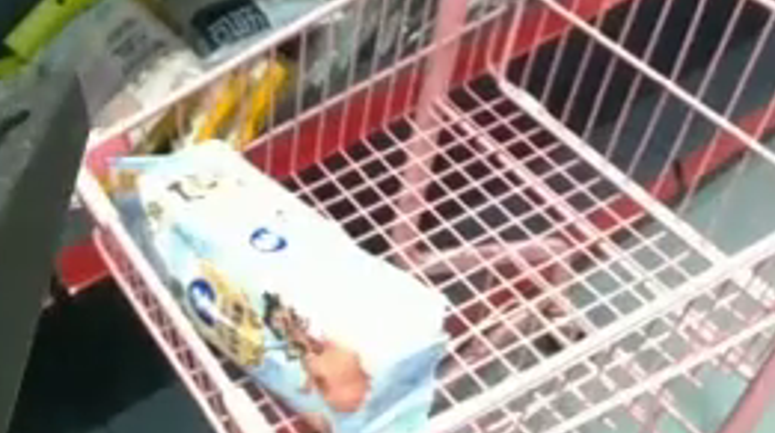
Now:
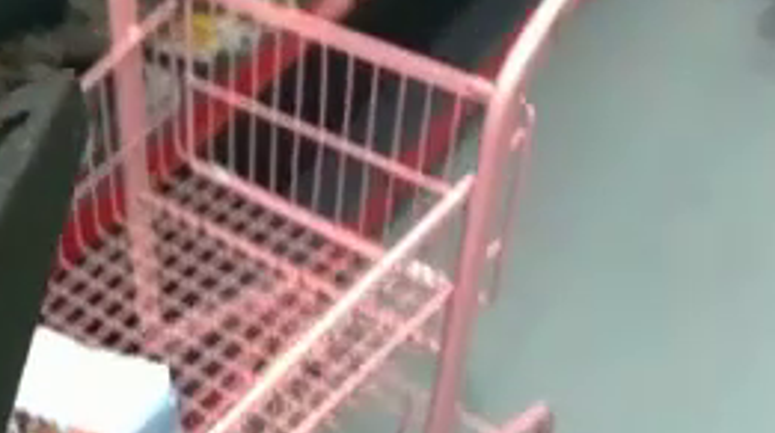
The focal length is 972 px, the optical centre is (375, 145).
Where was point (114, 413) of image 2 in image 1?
[374, 333]
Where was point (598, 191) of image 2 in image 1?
out of view
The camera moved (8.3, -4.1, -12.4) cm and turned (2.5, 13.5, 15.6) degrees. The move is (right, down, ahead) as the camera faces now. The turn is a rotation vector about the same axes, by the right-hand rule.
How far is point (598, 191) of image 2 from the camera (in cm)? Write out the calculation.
In image 1: out of view, so can't triangulate
Depth ≈ 174.0 cm
